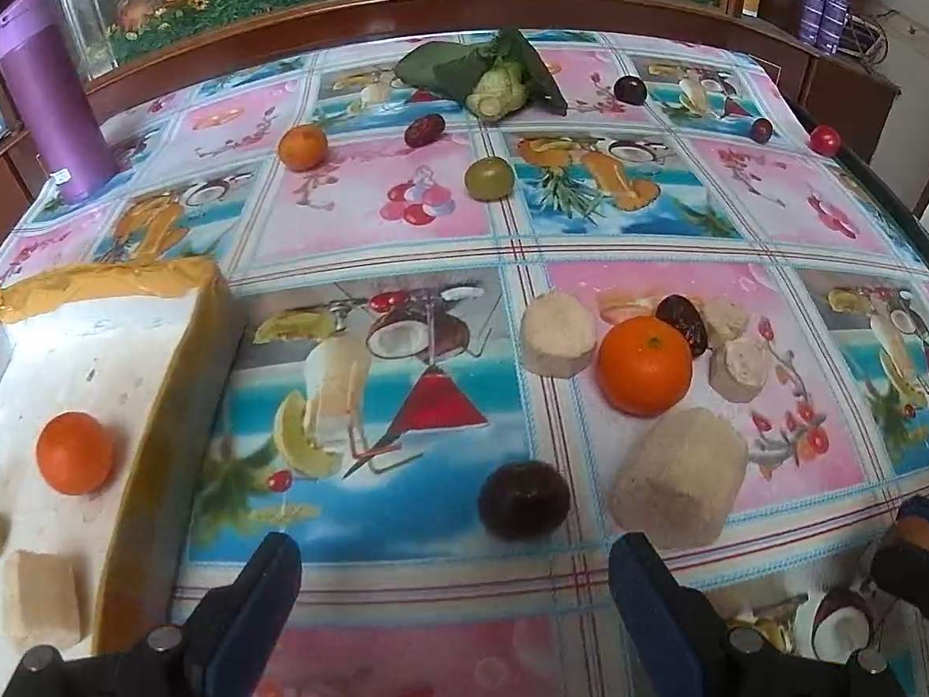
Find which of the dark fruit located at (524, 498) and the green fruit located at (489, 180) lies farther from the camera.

the green fruit

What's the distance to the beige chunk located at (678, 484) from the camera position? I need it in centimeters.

about 11.9 cm

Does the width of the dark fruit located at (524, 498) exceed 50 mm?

no

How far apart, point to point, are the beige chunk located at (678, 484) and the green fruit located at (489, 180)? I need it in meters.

about 0.182 m

